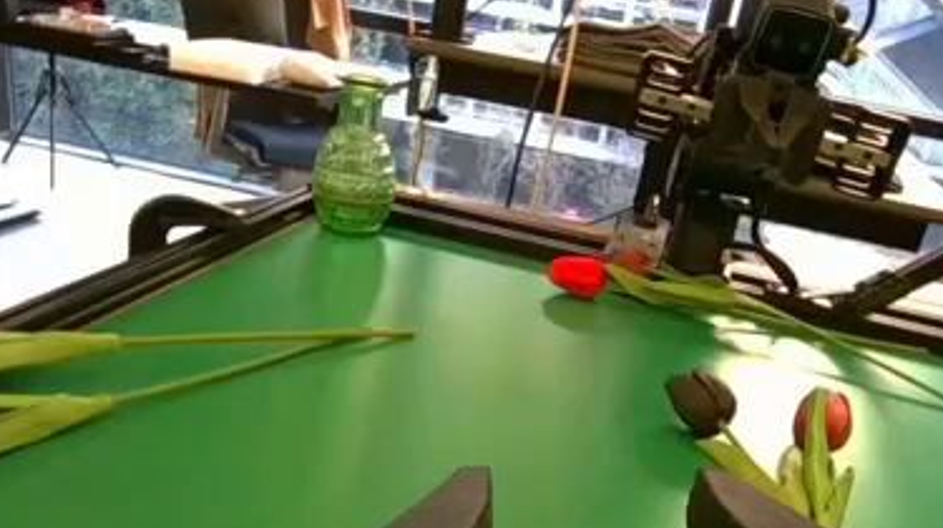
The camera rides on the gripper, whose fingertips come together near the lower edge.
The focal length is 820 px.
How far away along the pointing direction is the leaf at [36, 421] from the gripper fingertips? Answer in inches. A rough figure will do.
Approx. 9 in.
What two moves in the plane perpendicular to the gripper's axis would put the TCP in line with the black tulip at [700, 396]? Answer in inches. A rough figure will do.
It's 4 in right and 5 in down in the gripper's frame.
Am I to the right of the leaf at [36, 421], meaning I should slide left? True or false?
true
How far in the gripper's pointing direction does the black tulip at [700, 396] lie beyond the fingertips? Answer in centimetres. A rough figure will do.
Still 35 cm.
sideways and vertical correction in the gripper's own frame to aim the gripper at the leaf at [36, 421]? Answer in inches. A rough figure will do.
The sideways and vertical offset from the gripper's axis to the leaf at [36, 421] is 9 in left and 4 in down.
